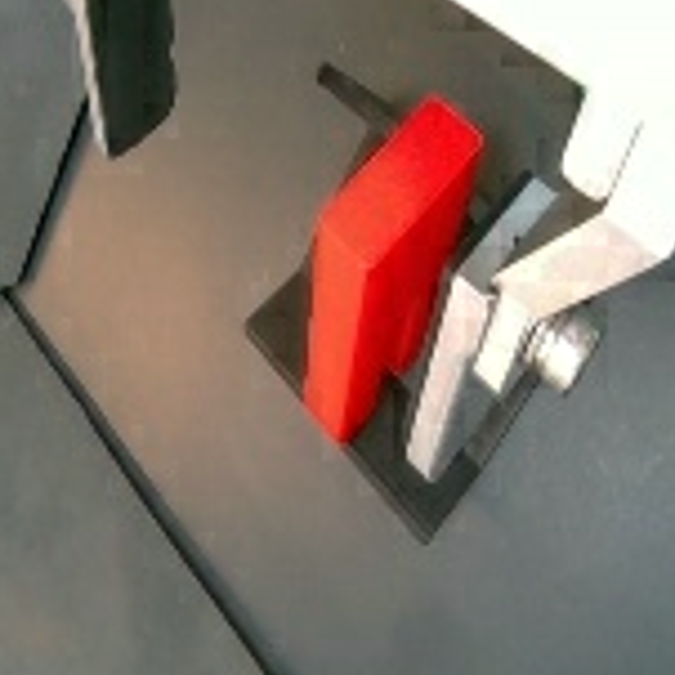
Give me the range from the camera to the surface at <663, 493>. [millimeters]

314 mm

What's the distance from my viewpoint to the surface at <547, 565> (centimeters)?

33.3 cm

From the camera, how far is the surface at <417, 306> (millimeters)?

301 mm

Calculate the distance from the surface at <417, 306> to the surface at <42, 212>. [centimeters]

28.4 cm

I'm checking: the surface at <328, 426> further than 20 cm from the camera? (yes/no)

Yes

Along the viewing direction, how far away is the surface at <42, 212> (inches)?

17.9 in

